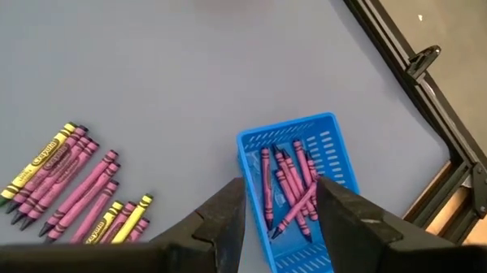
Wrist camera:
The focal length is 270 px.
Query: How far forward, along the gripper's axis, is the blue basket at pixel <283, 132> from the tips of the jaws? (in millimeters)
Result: roughly 171 millimeters
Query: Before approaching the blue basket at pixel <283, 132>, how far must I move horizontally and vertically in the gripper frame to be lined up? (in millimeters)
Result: right 15 millimeters, then down 31 millimeters
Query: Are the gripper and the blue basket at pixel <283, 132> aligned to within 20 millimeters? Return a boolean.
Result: false
